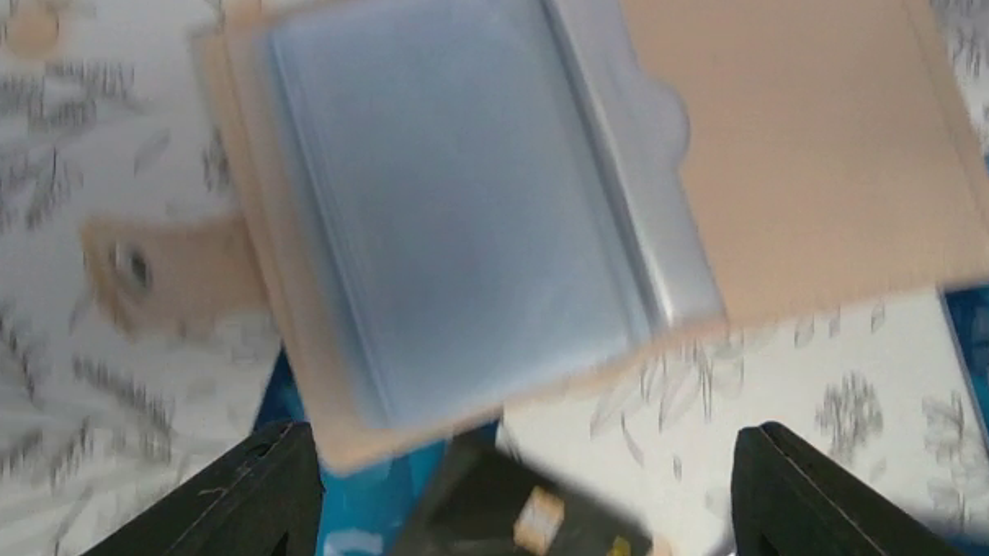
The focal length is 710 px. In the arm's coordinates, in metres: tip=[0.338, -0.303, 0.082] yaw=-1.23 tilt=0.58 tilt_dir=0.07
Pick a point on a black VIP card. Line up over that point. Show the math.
Black VIP card: at (505, 537)
Spot straight below the gripper: (481, 392)
Gap right in the picture ≈ 0.007 m
Gap up in the picture ≈ -0.034 m
Picture right, in the arm's axes = (cos(yaw), sin(yaw)) = (cos(-1.23), sin(-1.23)) = (0.334, -0.942)
Picture up, in the arm's axes = (-sin(yaw), cos(yaw)) = (0.942, 0.334)
Move = gap right × picture right + gap up × picture up = 0.007 × (0.334, -0.942) + (-0.034) × (0.942, 0.334) = (-0.030, -0.018) m
Target = tip + move = (0.338, -0.303) + (-0.030, -0.018) = (0.308, -0.321) m
Length of the move = √((-0.030)² + (-0.018)²) = 0.035 m
Lined up already (within 0.02 m)? 0.035 ≥ 0.02, so no
